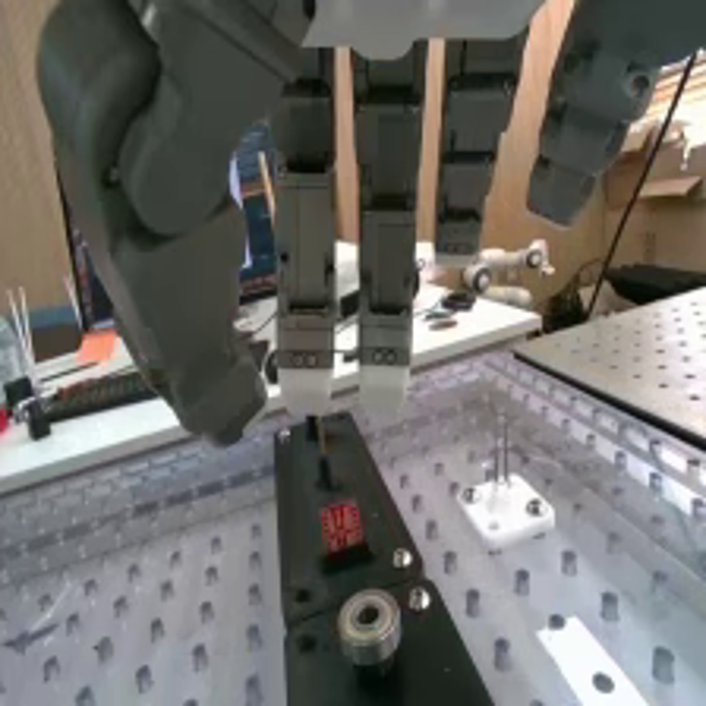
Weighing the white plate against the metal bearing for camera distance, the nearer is the metal bearing.
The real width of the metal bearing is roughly 0.023m.
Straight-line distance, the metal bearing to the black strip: 0.026m.
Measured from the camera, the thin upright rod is 0.291m away.
